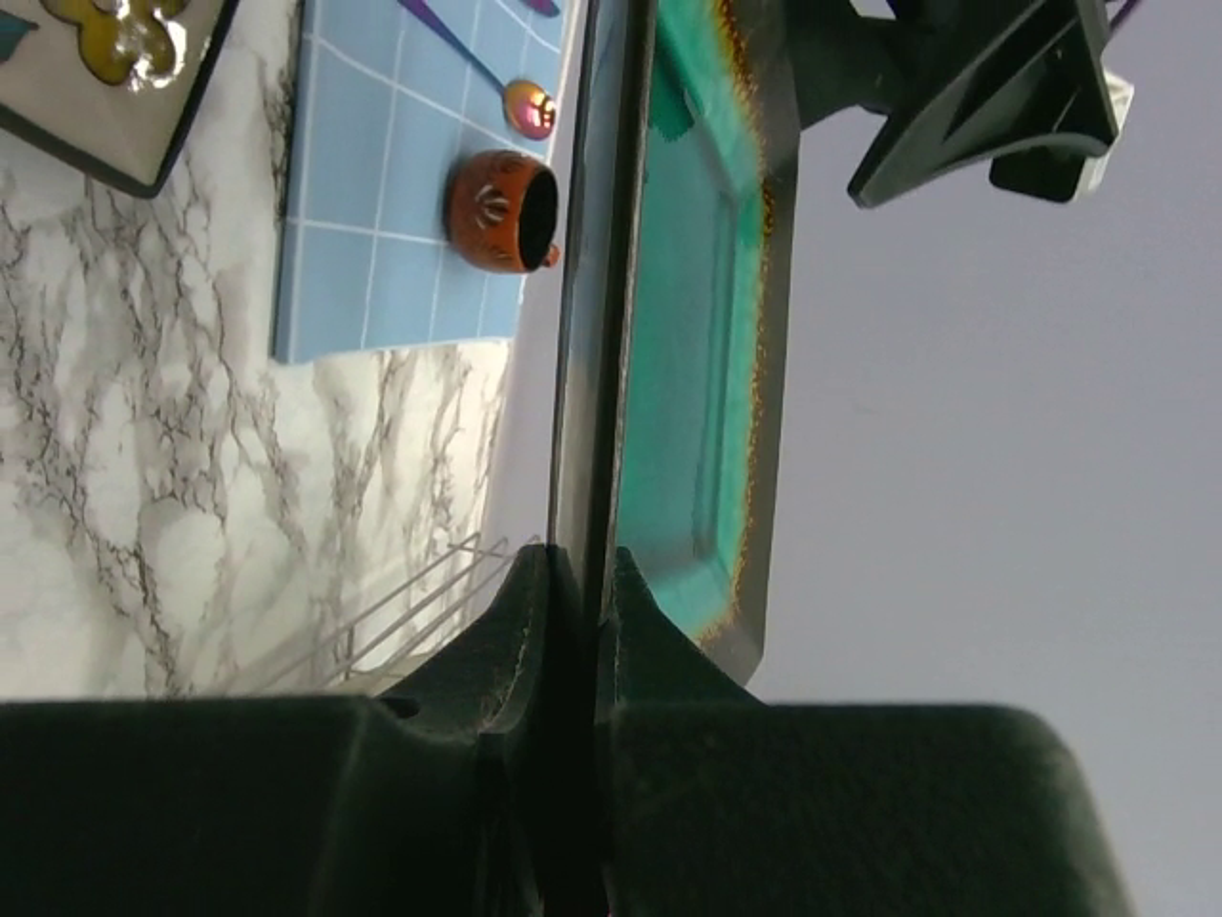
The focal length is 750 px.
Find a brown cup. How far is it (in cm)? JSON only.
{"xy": [503, 199], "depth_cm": 48.4}
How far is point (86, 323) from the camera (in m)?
0.281
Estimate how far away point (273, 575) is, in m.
0.435
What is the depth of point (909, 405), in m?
0.619
